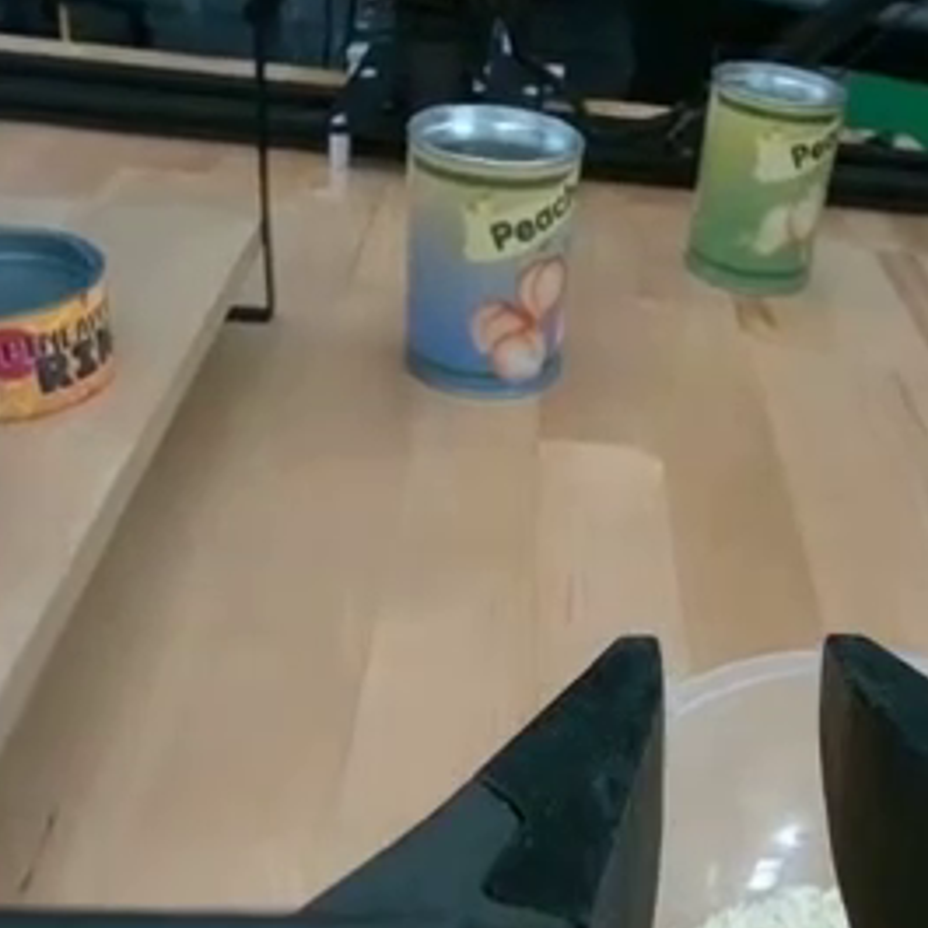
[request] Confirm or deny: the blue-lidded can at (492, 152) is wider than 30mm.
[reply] Yes
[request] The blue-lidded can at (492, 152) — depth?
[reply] 445mm
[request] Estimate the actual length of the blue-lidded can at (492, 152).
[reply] 113mm
